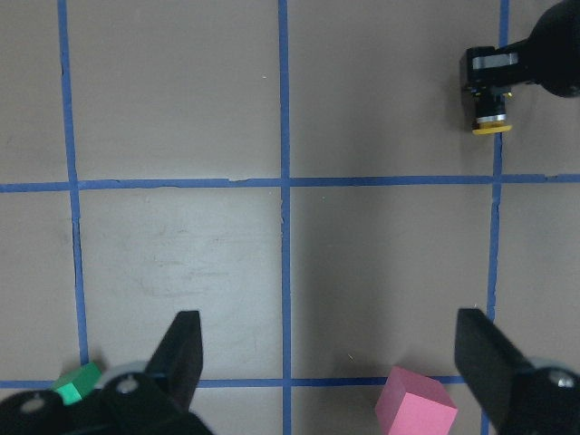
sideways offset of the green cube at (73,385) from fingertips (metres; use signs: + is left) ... 0.254
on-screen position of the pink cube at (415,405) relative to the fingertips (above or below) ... below
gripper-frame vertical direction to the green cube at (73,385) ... down
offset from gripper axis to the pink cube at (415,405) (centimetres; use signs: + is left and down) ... [-10.6, 21.3]
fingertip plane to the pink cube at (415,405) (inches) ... 9.7
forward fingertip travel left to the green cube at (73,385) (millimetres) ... 248
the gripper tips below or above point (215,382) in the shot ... above
